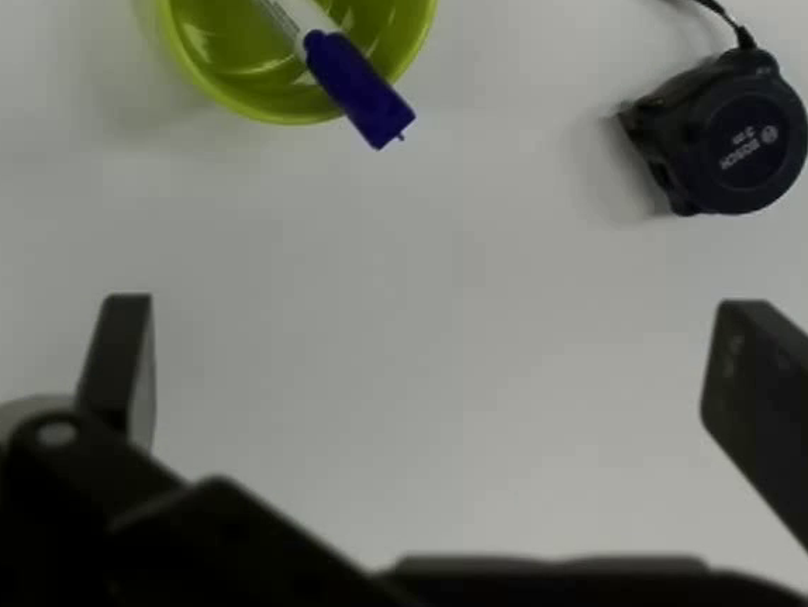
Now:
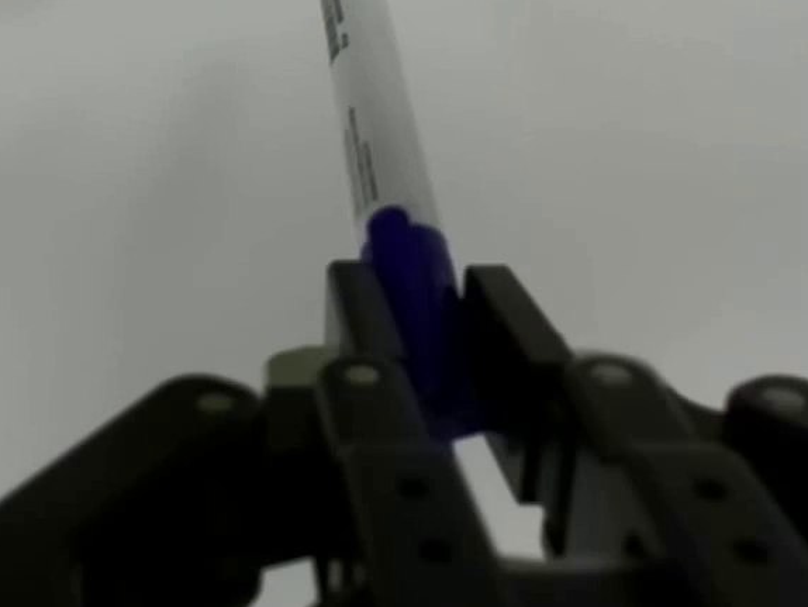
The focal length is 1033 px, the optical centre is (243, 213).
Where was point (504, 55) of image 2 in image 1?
[415, 298]
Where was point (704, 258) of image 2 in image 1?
[556, 472]
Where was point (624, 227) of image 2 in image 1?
[496, 443]
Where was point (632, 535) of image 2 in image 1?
on the gripper
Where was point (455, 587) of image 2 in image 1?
on the gripper
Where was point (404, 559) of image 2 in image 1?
on the gripper
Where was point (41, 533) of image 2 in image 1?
on the gripper
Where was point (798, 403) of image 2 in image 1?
on the gripper
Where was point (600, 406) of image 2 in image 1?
on the gripper
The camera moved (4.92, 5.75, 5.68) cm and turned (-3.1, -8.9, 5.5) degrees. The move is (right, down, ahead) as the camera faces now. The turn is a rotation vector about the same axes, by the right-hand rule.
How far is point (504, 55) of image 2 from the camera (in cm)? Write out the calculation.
Same point in image 1: (415, 298)
Lens distortion: small
Without the rotation = (415, 298) rotated by (3.1, 8.9, -5.5) degrees = (590, 219)
Disparity in y = 219 − 55 = 164 px
Pixels from centre = 219 − 213 = 6 px
Depth = (focal length × move down − pixels from centre × move ahead) ÷ disparity = (1033 × 5.75 − 6 × 5.68) ÷ 164 = (5939.75 − 34.08) ÷ 164 = 5905.67 ÷ 164 = 36.0 cm
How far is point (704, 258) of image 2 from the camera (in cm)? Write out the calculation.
Same point in image 1: (556, 472)
Lens distortion: small
Without the rotation = (556, 472) rotated by (3.1, 8.9, -5.5) degrees = (759, 387)
Disparity in y = 387 − 258 = 129 px
Pixels from centre = 387 − 213 = 174 px
Depth = (focal length × move down − pixels from centre × move ahead) ÷ disparity = (1033 × 5.75 − 174 × 5.68) ÷ 129 = (5939.75 − 988.32) ÷ 129 = 4951.43 ÷ 129 = 38.4 cm
